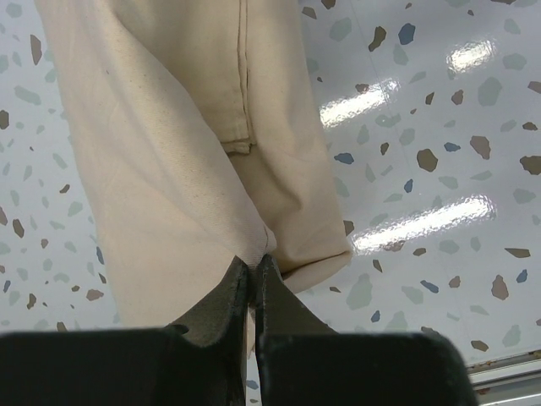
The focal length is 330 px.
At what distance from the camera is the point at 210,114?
0.222m

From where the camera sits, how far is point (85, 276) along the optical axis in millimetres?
338

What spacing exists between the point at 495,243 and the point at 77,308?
40.3 cm

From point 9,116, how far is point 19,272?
16.5 cm

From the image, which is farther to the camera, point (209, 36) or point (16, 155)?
point (16, 155)

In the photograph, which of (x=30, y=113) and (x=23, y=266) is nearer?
(x=30, y=113)

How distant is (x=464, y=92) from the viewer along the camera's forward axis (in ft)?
0.825

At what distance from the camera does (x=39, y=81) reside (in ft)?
1.043

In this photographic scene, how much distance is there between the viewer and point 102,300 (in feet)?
1.107

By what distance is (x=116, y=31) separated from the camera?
0.534 feet

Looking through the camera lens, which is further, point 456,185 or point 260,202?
point 456,185

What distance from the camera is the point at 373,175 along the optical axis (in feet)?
0.892

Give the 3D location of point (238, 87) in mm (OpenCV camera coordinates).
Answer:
(-24, -77, 215)

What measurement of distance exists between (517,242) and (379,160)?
0.415 ft

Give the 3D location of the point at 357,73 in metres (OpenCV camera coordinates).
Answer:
(0.066, -0.107, 0.264)

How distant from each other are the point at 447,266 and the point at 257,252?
0.662 ft

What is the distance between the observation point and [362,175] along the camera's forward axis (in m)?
0.273
